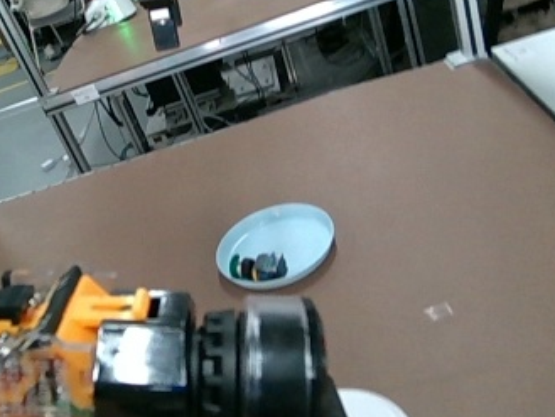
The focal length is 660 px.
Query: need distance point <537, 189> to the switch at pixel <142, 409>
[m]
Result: 0.94 metres
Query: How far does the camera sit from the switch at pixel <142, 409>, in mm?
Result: 109 millimetres
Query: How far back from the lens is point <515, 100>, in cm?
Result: 118 centimetres
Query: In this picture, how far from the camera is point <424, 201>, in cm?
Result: 102 centimetres
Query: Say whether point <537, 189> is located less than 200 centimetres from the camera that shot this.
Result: yes
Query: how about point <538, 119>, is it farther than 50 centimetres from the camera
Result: yes
